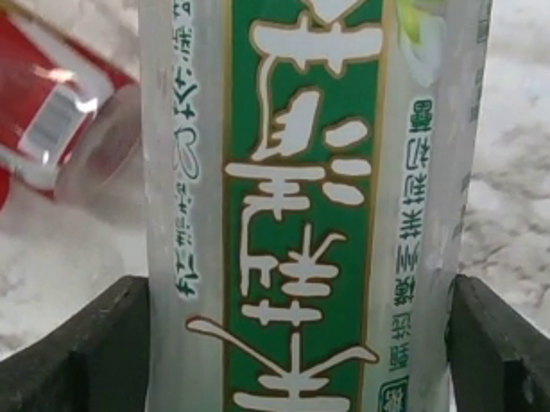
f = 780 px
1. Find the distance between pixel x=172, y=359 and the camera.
It's 4.9in away.
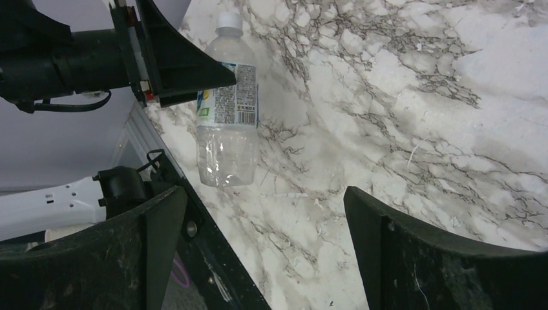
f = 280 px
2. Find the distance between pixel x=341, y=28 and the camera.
It's 14.5in away.
